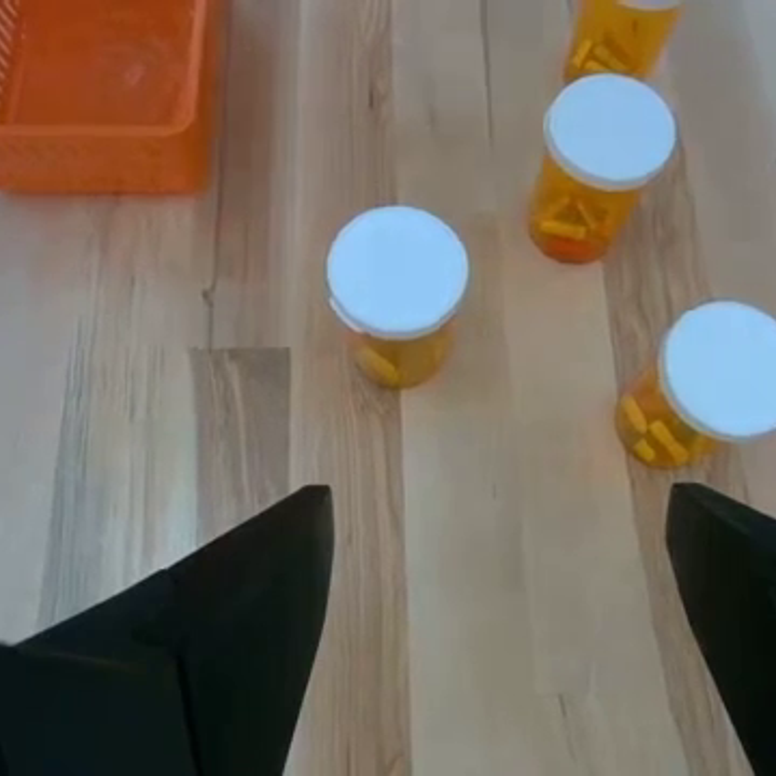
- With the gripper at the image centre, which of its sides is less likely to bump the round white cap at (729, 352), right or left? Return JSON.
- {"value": "left"}
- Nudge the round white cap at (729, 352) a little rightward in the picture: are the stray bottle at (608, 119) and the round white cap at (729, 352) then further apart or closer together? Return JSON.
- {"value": "further apart"}
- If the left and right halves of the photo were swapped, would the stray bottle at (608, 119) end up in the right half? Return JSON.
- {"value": "no"}
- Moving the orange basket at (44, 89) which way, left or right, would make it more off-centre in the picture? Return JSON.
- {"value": "left"}
